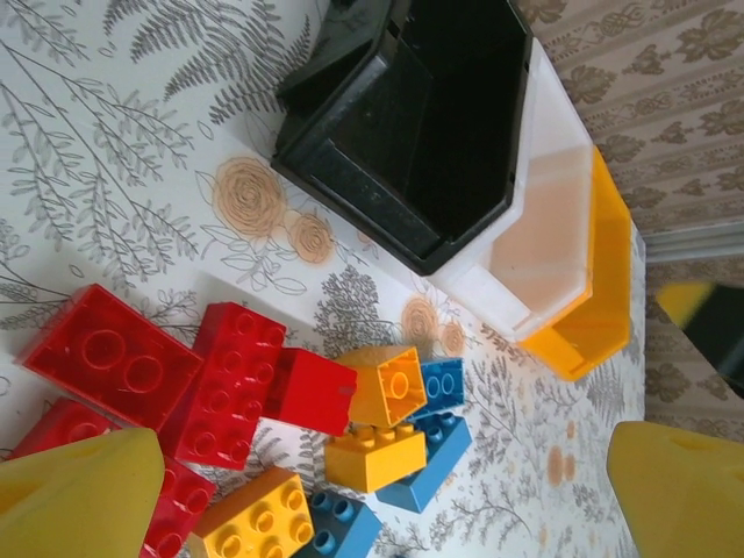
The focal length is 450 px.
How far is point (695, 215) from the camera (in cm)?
77.2
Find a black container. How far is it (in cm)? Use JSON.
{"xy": [399, 134], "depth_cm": 31.1}
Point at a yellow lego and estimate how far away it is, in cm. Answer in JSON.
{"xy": [370, 458], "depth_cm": 22.2}
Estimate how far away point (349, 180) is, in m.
0.22
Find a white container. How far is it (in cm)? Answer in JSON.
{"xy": [523, 270], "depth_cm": 36.5}
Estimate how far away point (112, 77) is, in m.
0.18
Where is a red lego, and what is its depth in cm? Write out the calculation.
Pixel: (210, 429)
Edge pixels: (198, 461), (253, 312)
Span in the image = sqrt((253 - 198)**2 + (461 - 312)**2) = 159 px
Actual span ~ 6.1 cm
Distance from the camera = focal length * actual span / span in the image = 450 * 6.1 / 159 = 17.3 cm
